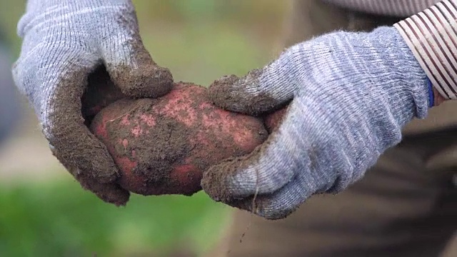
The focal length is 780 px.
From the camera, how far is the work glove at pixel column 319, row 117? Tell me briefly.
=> That's 520mm.
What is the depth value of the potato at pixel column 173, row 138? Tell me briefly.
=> Roughly 557mm from the viewpoint.
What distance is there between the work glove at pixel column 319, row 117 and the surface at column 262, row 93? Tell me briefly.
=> Somewhere around 50mm.
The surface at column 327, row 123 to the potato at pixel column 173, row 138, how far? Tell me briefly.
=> My estimate is 112mm.
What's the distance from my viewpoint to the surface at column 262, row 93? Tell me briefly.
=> Approximately 550mm.
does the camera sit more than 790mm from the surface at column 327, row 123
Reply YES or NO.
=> NO
